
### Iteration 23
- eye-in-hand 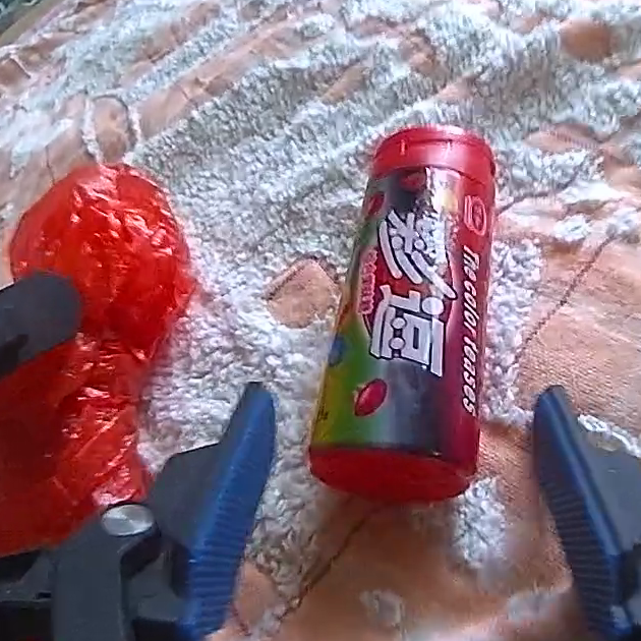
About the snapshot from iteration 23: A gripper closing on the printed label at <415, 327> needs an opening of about 3.0 cm.

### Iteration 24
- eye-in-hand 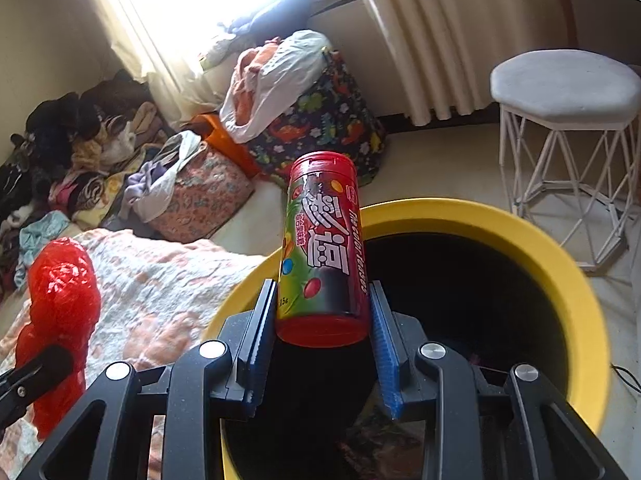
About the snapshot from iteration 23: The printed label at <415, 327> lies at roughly 12.6 cm from the camera.
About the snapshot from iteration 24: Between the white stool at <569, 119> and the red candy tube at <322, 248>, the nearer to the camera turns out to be the red candy tube.
